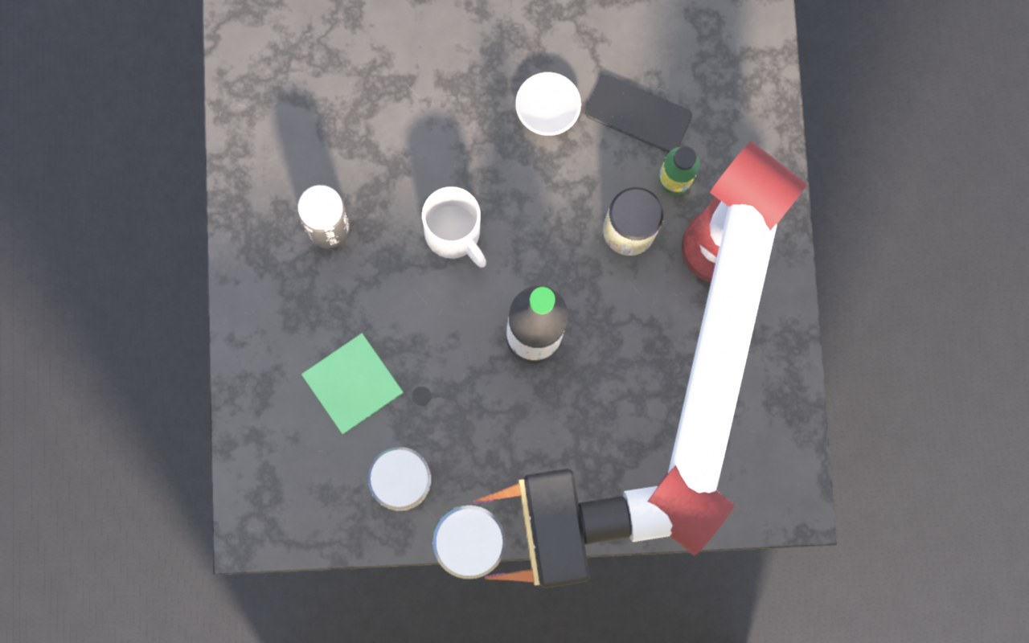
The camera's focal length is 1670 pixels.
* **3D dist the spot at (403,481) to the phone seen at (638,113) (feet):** 2.0
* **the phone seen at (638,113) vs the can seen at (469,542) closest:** can
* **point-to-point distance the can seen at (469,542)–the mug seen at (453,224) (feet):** 1.9
